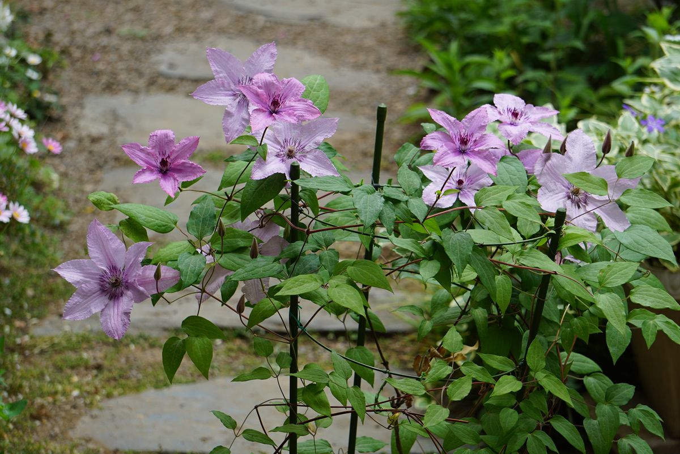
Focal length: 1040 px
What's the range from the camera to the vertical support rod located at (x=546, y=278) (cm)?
~117.2cm
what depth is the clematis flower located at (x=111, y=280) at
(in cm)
~112.7cm
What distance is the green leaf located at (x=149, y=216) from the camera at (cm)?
~113.7cm
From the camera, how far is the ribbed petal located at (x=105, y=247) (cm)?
~111.8cm
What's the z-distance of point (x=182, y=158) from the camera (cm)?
~114.1cm
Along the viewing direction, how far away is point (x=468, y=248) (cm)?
~110.1cm
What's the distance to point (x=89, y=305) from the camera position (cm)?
~112.3cm
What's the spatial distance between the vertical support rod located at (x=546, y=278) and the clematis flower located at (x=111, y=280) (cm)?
~48.1cm
